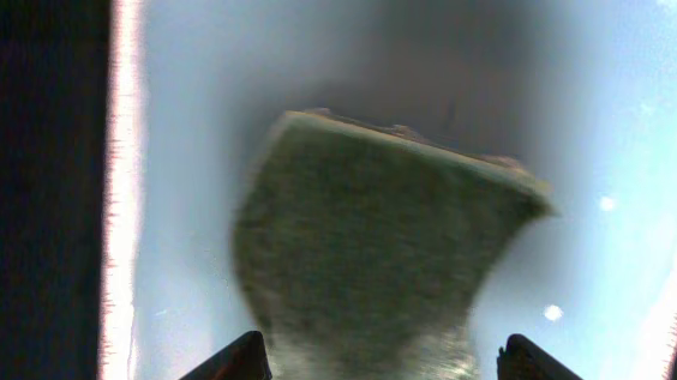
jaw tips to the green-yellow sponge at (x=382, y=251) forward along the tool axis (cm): 1.1
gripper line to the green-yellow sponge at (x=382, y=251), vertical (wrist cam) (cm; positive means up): 2.3
